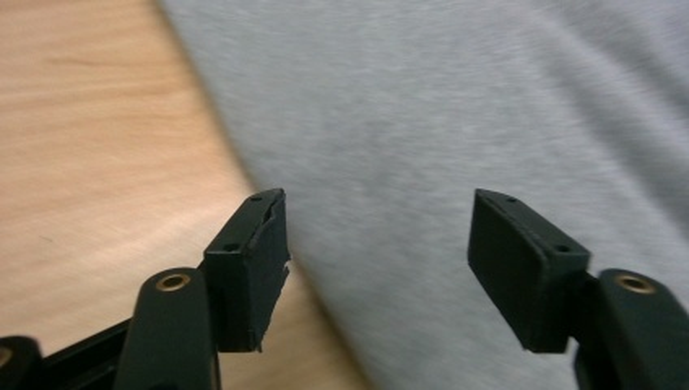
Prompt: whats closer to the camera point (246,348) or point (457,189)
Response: Point (246,348)

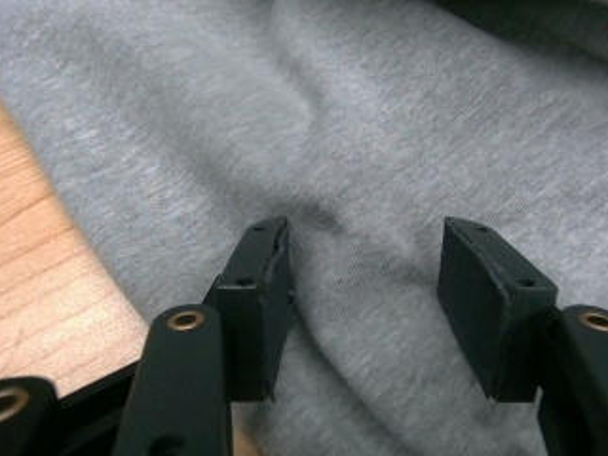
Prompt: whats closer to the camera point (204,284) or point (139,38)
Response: Point (204,284)

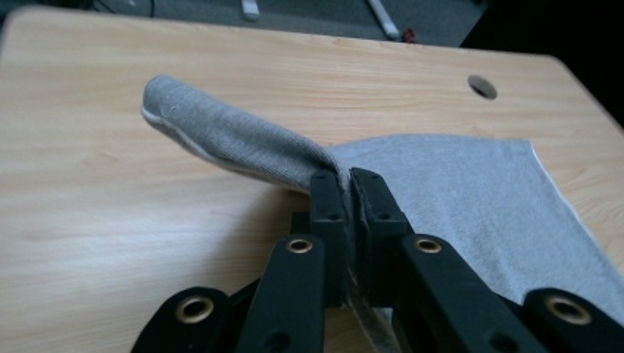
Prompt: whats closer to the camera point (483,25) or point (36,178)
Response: Point (36,178)

